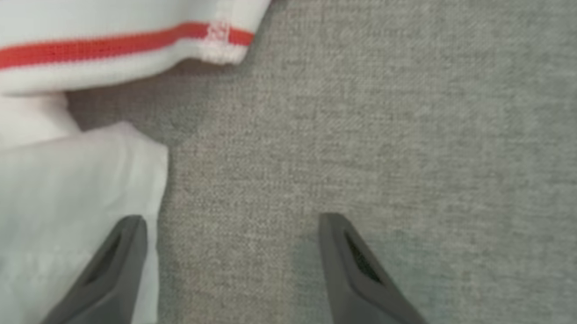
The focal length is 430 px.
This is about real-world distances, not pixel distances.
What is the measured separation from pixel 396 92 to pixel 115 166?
69 millimetres

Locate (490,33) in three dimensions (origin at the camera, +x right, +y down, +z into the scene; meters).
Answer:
(0.047, -0.030, 0.113)

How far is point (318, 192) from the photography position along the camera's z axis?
0.362 ft

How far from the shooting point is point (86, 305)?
0.071 m

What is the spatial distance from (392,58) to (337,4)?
0.019m

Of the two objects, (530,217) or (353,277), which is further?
(530,217)

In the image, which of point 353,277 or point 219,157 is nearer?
point 353,277

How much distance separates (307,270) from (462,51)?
0.064 metres

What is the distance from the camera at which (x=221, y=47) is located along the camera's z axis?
10.1cm

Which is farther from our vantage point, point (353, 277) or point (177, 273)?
point (177, 273)

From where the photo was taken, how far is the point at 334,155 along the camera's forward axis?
0.364 ft

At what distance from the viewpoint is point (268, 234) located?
0.361ft

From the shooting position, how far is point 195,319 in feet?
0.360

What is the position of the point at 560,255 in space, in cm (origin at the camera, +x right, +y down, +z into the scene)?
(6.2, 2.2, 10.8)

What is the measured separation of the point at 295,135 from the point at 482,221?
0.157ft

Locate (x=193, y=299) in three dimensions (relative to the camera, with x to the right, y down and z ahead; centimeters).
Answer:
(-2.5, 3.6, 11.0)

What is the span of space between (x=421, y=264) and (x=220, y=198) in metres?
0.051

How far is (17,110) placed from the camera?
87mm

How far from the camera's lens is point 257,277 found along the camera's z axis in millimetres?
109

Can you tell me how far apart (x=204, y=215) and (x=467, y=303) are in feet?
0.218

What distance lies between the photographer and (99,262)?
0.271 feet
